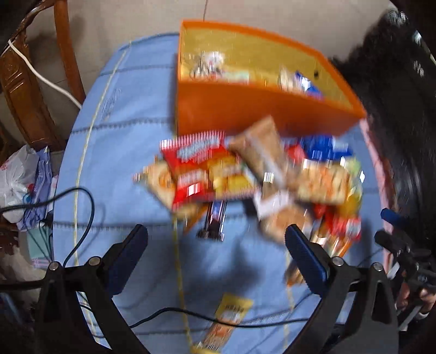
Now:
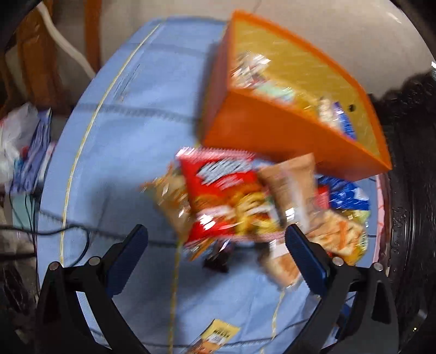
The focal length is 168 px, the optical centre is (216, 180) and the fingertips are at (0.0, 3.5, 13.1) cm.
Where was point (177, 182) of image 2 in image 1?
[161, 166]
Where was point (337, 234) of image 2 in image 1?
[321, 182]
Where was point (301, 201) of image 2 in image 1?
[270, 158]
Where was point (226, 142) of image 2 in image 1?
[195, 127]
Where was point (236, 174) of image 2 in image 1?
[209, 149]
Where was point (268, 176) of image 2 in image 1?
[236, 144]
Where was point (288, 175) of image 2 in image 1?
[252, 138]
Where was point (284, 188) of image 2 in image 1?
[252, 149]
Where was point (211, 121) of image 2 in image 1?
[178, 113]
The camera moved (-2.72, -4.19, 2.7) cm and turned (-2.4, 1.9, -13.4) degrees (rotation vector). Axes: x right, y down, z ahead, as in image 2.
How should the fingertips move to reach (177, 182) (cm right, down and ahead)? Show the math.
Same point in image 1: (161, 166)
Lens distortion: small
Without the rotation = (161, 166) rotated by (2.4, -1.9, 13.4) degrees = (160, 145)
Shift in y = 145 − 182 = -37 px
Pixels from centre = 145 − 180 = -35 px
Depth = (focal length × move down − pixels from centre × move ahead) ÷ shift = (168 × (-4.19) − (-35) × 2.7) ÷ (-37) = (-703.92 − (-94.5)) ÷ (-37) = -609.42 ÷ (-37) = 16.5 cm
Right of the camera = (x − centre x) × depth ÷ focal length = (177 − 216) × 16.5 ÷ 168 = -3.8 cm
Down from the camera = (y − centre y) × depth ÷ focal length = (182 − 180) × 16.5 ÷ 168 = 0.2 cm
Offset = (right, down, depth) − fingertips = (-3.8, 0.2, 16.5) − (0.0, 3.5, 13.1) = (-3.8, -3.3, 3.4) cm
Between the fingers? no
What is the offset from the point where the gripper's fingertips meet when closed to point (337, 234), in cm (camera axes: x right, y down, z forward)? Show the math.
Same point in image 1: (321, 182)
Lens distortion: too large to triangulate
Depth ≈ 15.3 cm
Right of the camera ≈ 14.3 cm
Down from the camera ≈ 6.4 cm
Offset = (right, down, depth) − fingertips = (14.3, 6.4, 15.3) − (0.0, 3.5, 13.1) = (14.3, 2.9, 2.2) cm
Between the fingers? no
